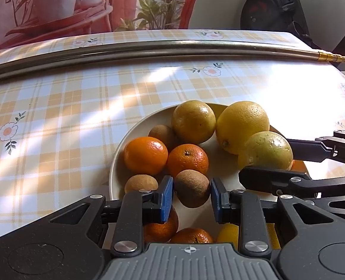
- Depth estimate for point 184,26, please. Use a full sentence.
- The estimated depth of point 184,26 from the camera is 1029 mm.
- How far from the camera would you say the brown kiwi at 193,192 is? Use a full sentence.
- The distance from the camera to the brown kiwi at 193,192 is 145 mm.
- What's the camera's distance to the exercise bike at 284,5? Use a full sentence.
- In this image, the depth of the exercise bike at 284,5 is roughly 918 mm.
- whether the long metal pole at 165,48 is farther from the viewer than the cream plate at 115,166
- yes
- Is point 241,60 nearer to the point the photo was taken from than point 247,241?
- no
